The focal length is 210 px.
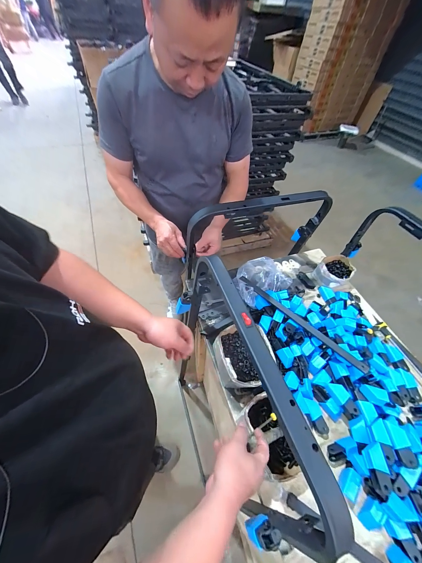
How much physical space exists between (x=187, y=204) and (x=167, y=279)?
53.4cm

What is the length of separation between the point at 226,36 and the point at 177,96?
0.204 metres

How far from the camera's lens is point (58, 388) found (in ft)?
0.719

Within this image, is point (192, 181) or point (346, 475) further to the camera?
point (192, 181)

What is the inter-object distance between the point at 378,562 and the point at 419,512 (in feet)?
0.434

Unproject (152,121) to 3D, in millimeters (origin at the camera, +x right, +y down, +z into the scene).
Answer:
(-168, -457, 610)

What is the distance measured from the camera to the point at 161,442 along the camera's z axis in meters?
1.143

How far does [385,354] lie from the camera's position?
670 millimetres

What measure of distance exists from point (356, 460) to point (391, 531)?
0.137 metres

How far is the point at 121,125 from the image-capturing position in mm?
622

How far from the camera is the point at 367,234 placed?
2273 mm

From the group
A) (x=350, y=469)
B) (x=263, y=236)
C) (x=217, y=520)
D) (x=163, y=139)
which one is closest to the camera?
(x=217, y=520)

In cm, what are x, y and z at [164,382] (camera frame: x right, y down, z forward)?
(-28.5, 62.2, 131.7)

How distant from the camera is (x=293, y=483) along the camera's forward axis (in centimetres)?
49.9

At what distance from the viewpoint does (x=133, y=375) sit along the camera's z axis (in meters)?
0.324

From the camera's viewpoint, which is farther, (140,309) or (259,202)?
(259,202)

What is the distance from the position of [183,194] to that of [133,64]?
338mm

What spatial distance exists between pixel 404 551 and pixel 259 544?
34.3 cm

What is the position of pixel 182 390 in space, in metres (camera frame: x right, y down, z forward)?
(-0.171, 0.664, 1.305)

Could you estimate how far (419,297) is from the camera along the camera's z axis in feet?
6.839

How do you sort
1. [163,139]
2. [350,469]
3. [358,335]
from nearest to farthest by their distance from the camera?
1. [350,469]
2. [163,139]
3. [358,335]

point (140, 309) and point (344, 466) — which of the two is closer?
point (140, 309)

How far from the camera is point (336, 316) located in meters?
0.733
